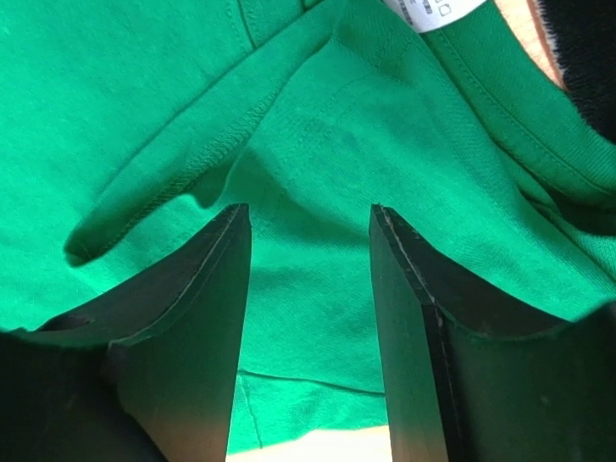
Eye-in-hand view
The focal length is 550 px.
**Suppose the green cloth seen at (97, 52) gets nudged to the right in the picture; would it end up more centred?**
Yes.

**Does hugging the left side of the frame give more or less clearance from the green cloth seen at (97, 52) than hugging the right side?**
Less.

